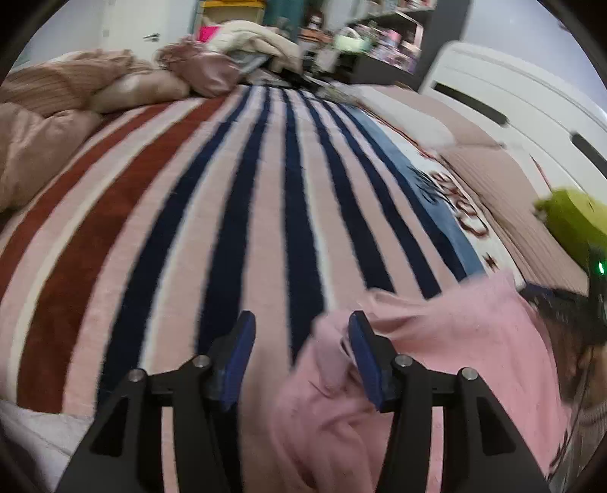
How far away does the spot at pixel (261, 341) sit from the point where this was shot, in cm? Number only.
15.2
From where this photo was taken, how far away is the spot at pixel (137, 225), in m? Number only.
0.195
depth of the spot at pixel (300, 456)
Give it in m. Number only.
0.101
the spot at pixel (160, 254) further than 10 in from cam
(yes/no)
No
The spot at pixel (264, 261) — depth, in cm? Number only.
20.3
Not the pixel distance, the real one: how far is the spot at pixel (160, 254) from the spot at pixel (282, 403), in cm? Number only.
15.7
